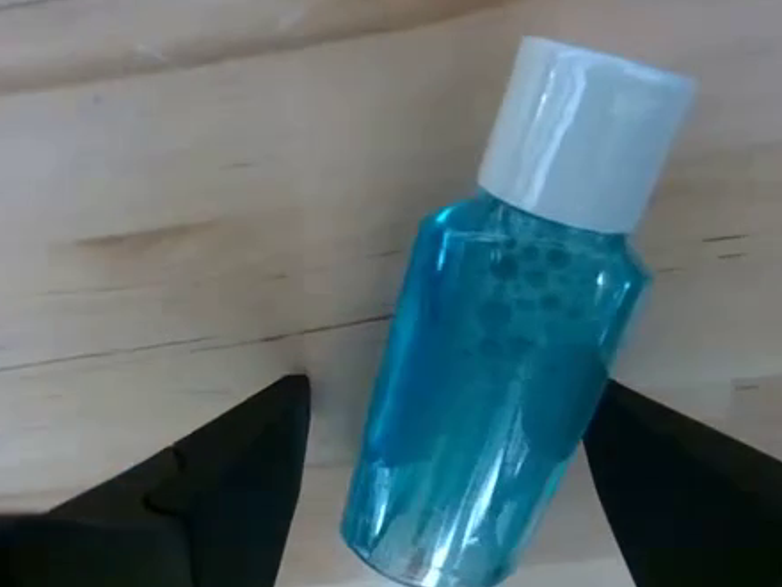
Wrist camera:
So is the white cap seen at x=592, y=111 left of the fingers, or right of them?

Right.

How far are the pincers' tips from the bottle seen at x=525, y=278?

3.9 centimeters.

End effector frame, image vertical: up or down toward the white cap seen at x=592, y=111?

Up.

